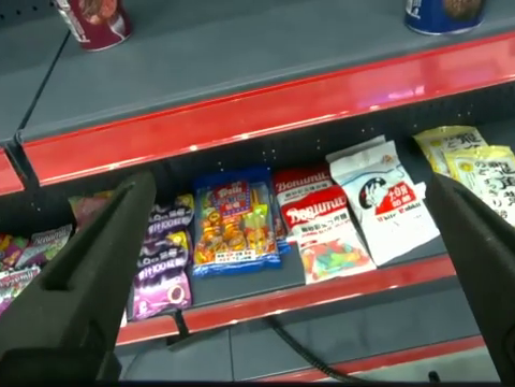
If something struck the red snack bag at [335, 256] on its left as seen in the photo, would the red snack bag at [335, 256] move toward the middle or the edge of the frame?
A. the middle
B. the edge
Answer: B.
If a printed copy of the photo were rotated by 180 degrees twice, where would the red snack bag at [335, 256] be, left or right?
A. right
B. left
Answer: A.
